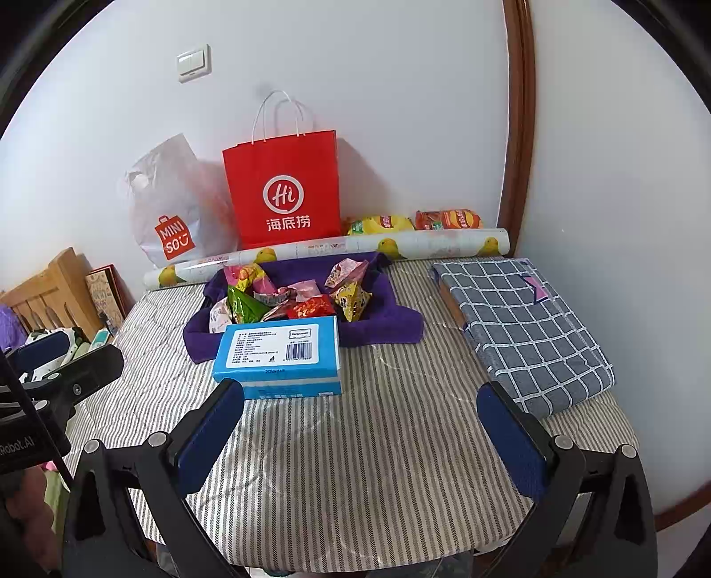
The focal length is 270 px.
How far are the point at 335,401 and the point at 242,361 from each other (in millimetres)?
123

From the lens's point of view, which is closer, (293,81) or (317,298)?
(317,298)

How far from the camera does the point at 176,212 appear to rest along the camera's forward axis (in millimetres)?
460

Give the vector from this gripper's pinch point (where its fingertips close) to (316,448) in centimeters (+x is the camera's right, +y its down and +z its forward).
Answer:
(-5.2, 12.7, 14.3)

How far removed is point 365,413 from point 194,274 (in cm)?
47.1

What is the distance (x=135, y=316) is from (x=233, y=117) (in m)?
0.51

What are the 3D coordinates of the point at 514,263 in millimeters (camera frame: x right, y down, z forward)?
(321, -81, 505)

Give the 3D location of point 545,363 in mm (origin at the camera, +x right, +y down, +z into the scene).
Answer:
(266, 87, 322)

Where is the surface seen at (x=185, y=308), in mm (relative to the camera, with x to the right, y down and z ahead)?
(-360, 12, 479)

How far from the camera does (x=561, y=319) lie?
383mm

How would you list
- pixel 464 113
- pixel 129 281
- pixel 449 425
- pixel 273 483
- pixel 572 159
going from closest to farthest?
pixel 273 483 < pixel 449 425 < pixel 572 159 < pixel 464 113 < pixel 129 281

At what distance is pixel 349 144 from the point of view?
57.2cm

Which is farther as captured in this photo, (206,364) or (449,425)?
(206,364)

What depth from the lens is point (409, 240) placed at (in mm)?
555

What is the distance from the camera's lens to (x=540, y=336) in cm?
36.2

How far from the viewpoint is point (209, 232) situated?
52.3 centimetres

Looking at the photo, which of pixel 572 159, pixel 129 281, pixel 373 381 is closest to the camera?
pixel 373 381

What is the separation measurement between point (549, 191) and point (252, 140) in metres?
0.74

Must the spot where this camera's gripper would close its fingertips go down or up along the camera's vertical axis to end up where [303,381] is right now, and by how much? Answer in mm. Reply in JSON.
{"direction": "down", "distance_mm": 56}

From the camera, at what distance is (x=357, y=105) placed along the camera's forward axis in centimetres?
51.2

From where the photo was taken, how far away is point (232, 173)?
0.47 m

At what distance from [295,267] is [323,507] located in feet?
1.42

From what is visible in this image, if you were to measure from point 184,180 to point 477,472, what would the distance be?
684 millimetres

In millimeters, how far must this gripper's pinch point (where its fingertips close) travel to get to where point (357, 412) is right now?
205

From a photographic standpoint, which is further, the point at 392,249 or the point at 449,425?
the point at 392,249

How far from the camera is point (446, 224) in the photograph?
63.8 cm

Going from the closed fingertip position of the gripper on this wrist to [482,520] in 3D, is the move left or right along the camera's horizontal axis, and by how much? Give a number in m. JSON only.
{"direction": "right", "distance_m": 0.123}
